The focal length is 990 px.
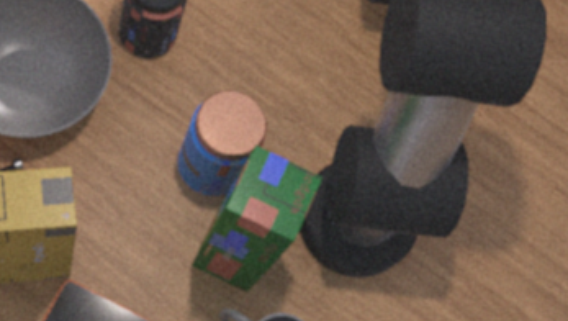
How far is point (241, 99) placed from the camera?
106.3 centimetres

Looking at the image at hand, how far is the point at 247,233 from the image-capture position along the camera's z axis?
37.67 inches

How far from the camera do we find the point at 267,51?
123.8 cm

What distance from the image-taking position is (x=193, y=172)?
1106 mm

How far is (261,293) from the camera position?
1129mm

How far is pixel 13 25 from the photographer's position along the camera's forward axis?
3.782ft

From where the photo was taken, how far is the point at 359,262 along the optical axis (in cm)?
113.2

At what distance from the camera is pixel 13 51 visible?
1.156 metres

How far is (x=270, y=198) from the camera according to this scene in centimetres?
93.6
